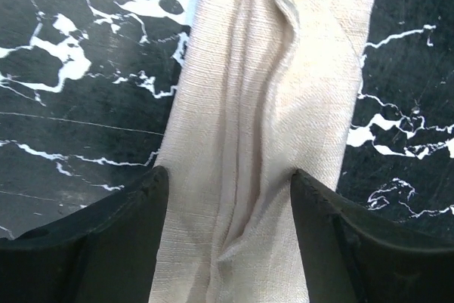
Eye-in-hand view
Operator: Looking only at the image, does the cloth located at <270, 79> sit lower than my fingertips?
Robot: no
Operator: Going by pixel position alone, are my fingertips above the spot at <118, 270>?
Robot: yes
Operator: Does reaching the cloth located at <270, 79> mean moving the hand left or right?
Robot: right
